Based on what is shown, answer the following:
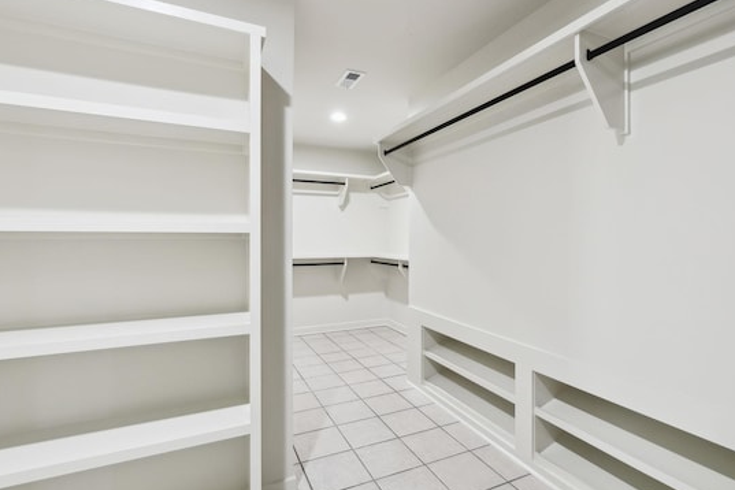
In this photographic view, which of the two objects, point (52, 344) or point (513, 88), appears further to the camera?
point (513, 88)

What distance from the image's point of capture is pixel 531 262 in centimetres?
197

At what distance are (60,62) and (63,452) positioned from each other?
1.43m

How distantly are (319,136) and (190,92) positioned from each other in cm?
306

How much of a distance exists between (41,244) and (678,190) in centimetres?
242

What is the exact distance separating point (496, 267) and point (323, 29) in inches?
70.8

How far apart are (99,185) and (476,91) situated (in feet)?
5.93

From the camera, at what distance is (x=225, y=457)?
5.54 feet

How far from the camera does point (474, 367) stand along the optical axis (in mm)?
2564

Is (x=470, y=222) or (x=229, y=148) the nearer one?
(x=229, y=148)

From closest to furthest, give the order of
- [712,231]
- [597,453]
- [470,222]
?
1. [712,231]
2. [597,453]
3. [470,222]

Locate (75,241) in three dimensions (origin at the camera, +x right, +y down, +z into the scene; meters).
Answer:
(-1.15, -0.01, 1.49)

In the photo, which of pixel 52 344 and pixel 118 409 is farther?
pixel 118 409

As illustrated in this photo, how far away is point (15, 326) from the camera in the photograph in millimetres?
1418

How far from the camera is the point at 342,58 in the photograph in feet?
8.47

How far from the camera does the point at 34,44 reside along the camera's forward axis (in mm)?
1425

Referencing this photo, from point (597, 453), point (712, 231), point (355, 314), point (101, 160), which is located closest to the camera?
point (712, 231)

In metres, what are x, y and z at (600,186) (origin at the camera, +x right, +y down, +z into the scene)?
(1.06, -0.26, 1.61)

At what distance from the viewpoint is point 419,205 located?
3.05 metres

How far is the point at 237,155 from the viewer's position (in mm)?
1712

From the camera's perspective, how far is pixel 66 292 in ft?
4.84

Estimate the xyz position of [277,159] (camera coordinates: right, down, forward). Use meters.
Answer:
(-0.44, -0.42, 1.82)

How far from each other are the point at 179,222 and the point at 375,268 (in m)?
4.13
